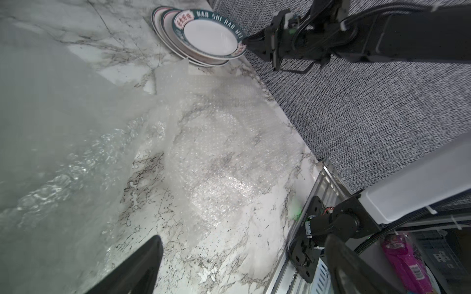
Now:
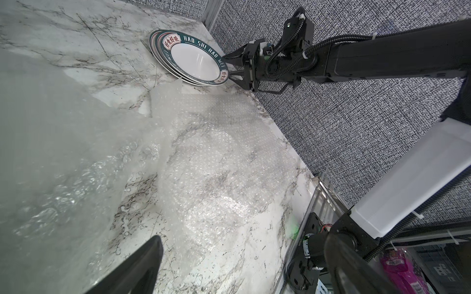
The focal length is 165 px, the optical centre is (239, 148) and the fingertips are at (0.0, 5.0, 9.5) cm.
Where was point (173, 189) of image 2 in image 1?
[179, 168]
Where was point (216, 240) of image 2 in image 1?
[221, 217]
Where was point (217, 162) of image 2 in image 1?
[222, 143]
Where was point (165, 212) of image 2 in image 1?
[172, 188]
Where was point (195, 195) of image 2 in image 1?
[201, 175]
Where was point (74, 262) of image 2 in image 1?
[88, 228]
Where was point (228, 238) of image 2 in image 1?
[233, 216]
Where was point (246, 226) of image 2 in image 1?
[250, 206]
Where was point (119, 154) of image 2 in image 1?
[127, 128]
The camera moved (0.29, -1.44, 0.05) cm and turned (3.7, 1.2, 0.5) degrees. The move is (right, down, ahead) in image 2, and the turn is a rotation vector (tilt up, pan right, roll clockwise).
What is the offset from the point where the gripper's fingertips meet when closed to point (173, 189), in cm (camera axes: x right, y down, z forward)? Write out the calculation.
Same point in image 1: (179, 168)
Lens distortion: small
Corrected for the turn = (179, 168) rotated by (-3.7, -1.2, -0.5) degrees = (175, 180)
Shift in y = 180 − 189 = -9 px, too small to triangulate
Estimated depth ≈ 27.0 cm
Right of the camera ≈ -10.9 cm
Down from the camera ≈ 6.3 cm
Offset = (right, down, depth) − fingertips = (-10.9, 6.3, 27.0) − (0.0, 5.0, 9.5) = (-10.9, 1.3, 17.5) cm
Is that point where the fingertips would close? no
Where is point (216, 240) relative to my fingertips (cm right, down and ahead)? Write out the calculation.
Same point in image 1: (221, 217)
Lens distortion: small, but non-square pixels can throw off triangulation
Estimated depth ≈ 27.4 cm
Right of the camera ≈ -3.9 cm
Down from the camera ≈ 14.3 cm
Offset = (right, down, depth) − fingertips = (-3.9, 14.3, 27.4) − (0.0, 5.0, 9.5) = (-3.9, 9.3, 17.9) cm
Is that point where the fingertips would close? no
